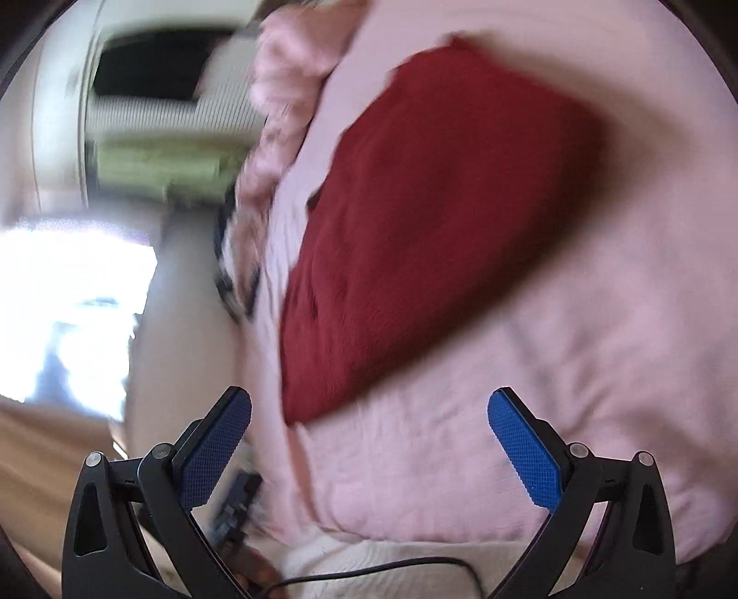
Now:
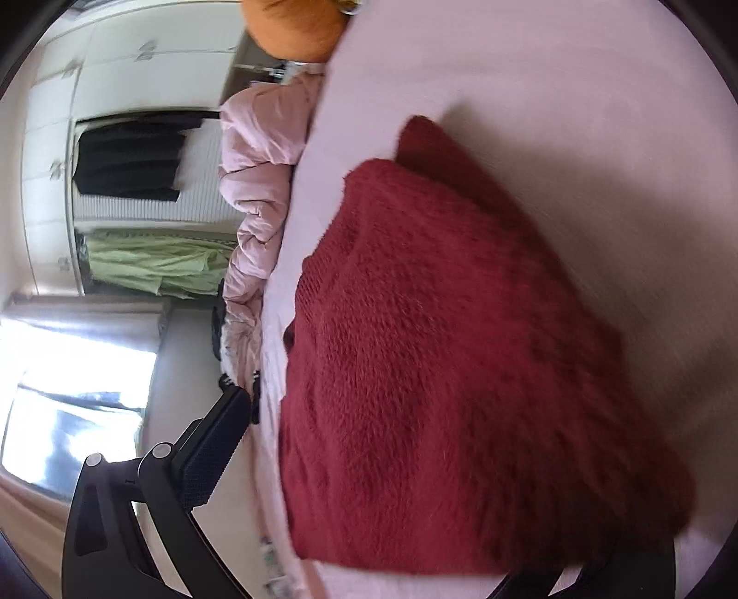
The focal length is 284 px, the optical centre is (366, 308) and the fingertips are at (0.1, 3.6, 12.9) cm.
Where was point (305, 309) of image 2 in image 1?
[339, 165]
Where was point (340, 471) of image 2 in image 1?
[365, 264]
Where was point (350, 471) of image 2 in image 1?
[378, 255]
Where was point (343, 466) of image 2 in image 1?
[370, 257]
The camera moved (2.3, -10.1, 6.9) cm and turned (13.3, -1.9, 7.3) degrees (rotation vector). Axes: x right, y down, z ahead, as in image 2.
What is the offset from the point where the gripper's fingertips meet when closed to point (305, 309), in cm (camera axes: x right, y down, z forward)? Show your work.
In image 1: (339, 165)
Lens distortion: too large to triangulate
Estimated depth ≈ 26.8 cm
Right of the camera = (x - centre x) · depth / focal length = (305 - 366) · 26.8 / 284 = -5.8 cm
Down from the camera = (y - centre y) · depth / focal length = (309 - 308) · 26.8 / 284 = 0.1 cm
From the fingertips = (right, down, depth) - fingertips = (-5.8, 0.1, 26.8) - (0.1, 3.6, 12.9) = (-5.9, -3.5, 13.9) cm
Between the fingers? no
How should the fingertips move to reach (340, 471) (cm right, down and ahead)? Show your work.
In image 1: (365, 264)
Lens distortion: too large to triangulate
Estimated depth ≈ 16.0 cm
Right of the camera ≈ -1.7 cm
Down from the camera ≈ 10.5 cm
From the fingertips = (right, down, depth) - fingertips = (-1.7, 10.5, 16.0) - (0.1, 3.6, 12.9) = (-1.8, 6.9, 3.1) cm
Between the fingers? no
